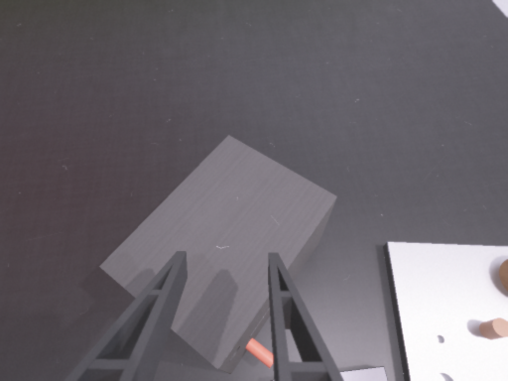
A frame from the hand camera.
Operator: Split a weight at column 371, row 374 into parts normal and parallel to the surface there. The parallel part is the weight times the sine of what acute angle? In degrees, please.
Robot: 0°.
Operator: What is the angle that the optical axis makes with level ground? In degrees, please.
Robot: 59°.
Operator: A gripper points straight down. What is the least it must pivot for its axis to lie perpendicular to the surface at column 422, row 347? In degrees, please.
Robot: 0°.
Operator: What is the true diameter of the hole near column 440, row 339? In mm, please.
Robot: 5 mm.
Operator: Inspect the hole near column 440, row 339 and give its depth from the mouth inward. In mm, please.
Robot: 4 mm.
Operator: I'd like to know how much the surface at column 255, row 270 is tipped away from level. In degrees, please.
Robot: 0°.
